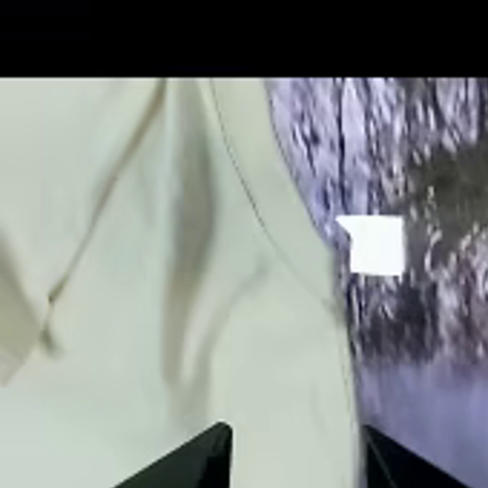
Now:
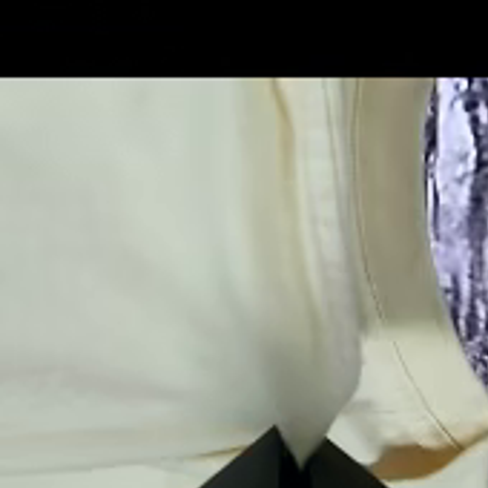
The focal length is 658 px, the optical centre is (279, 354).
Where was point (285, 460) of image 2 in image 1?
on the gripper
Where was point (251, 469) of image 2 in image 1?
on the gripper
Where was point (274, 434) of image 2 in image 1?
on the gripper
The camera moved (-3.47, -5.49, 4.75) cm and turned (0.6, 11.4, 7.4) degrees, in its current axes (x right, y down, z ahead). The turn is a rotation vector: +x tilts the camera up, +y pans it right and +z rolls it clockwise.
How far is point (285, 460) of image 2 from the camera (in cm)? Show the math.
In image 1: it moves with the camera, so can't triangulate
Estimated depth ≈ 14.4 cm
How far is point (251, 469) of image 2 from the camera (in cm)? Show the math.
In image 1: it moves with the camera, so can't triangulate
Estimated depth ≈ 13.3 cm
